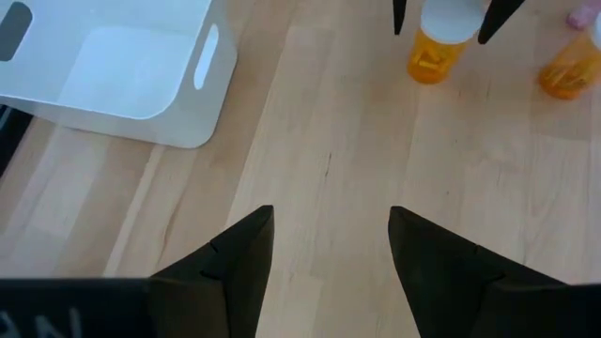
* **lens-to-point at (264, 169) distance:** 28 centimetres
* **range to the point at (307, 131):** 28 centimetres
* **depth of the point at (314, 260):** 25 centimetres
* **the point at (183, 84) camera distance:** 22 centimetres
